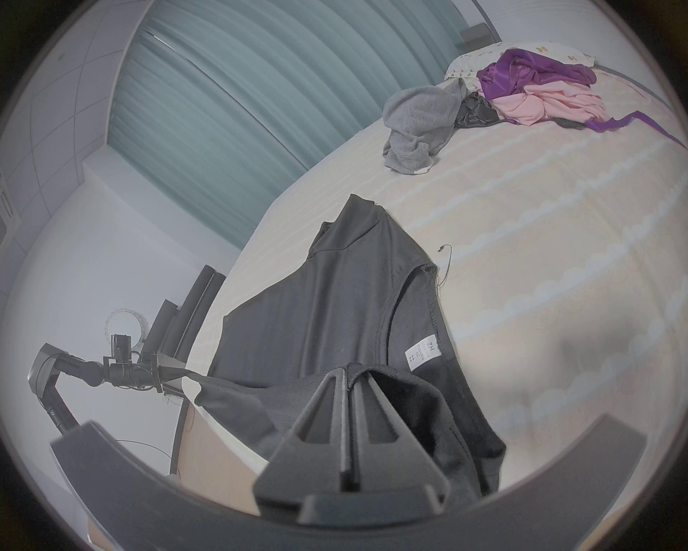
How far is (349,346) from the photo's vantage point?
19.8cm

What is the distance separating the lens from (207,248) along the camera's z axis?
205.2 cm

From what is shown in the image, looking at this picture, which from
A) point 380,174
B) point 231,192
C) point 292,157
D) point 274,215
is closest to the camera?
point 380,174

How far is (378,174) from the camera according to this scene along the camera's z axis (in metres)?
0.401

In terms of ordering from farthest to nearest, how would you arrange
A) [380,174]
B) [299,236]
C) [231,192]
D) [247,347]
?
1. [231,192]
2. [299,236]
3. [380,174]
4. [247,347]

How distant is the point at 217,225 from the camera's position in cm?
210.7

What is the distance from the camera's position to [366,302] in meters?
0.218

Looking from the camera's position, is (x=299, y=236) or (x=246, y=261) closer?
(x=299, y=236)

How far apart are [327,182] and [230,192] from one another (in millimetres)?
1673

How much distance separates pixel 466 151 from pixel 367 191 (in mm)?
213

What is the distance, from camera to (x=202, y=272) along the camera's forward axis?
1941mm

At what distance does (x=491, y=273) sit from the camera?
0.468 ft

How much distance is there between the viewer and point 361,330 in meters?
0.200

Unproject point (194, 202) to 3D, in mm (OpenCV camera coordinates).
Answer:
(-1810, -879, 1778)

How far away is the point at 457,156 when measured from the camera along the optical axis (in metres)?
0.258

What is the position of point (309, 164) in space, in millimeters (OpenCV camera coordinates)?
(-300, -970, 1470)

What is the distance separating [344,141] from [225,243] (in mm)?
2015

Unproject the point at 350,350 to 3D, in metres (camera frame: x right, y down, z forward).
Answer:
(0.008, 0.081, 0.194)

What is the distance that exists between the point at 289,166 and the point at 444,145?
155.2cm

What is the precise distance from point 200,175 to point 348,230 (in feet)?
7.135

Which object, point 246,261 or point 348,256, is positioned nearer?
point 348,256

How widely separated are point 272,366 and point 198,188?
233.9 centimetres

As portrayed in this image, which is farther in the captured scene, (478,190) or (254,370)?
(254,370)
